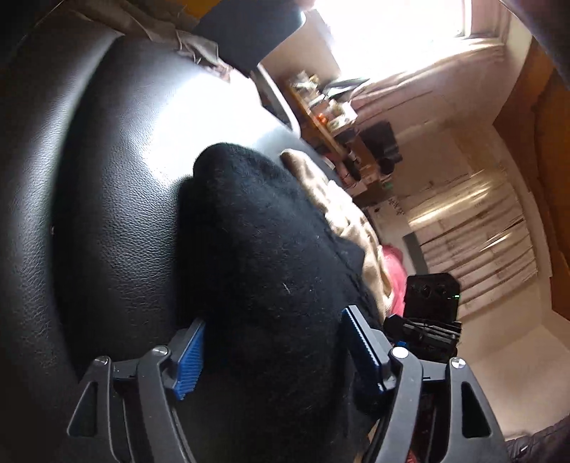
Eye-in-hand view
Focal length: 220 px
1. Pixel (x=437, y=102) or the cluttered wooden shelf at pixel (x=320, y=114), which one's closer?
the cluttered wooden shelf at pixel (x=320, y=114)
2. Okay, pixel (x=392, y=82) versus pixel (x=328, y=215): which one's closer to the camera?
pixel (x=328, y=215)
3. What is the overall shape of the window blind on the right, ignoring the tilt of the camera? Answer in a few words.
Roughly rectangular
4. Report the depth value at pixel (x=338, y=132).
roughly 1451 millimetres
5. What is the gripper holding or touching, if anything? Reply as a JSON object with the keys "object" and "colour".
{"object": "cloth", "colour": "black"}
6. Which has more distance from the camera: pixel (x=99, y=177) or pixel (x=392, y=90)?
pixel (x=392, y=90)
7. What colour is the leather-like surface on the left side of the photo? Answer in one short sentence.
The leather-like surface is black.
